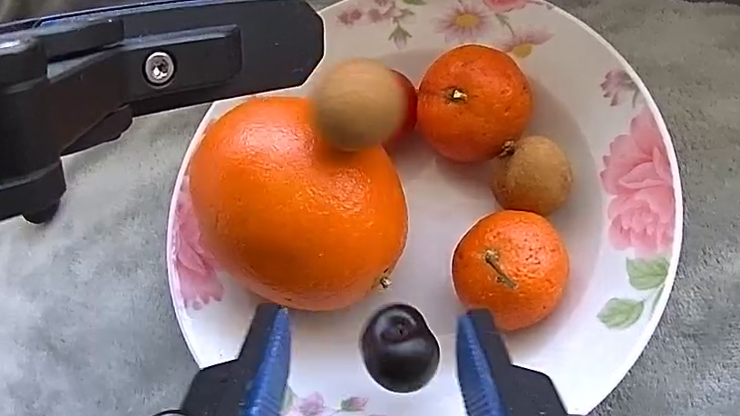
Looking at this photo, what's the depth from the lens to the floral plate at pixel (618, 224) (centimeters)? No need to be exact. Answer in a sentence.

The range from the camera to the floral plate at pixel (618, 224) is 17 centimeters.

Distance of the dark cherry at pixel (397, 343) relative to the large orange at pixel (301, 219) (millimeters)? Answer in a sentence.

In the real scene, the large orange at pixel (301, 219) and the dark cherry at pixel (397, 343) are separated by 45 millimeters, point to point.

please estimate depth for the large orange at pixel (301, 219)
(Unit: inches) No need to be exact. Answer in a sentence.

The large orange at pixel (301, 219) is at a depth of 6 inches.

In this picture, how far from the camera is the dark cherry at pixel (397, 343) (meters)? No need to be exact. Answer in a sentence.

From where the picture was taken, the dark cherry at pixel (397, 343) is about 0.16 meters away.

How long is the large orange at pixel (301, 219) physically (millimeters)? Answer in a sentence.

The longest side of the large orange at pixel (301, 219) is approximately 74 millimeters.

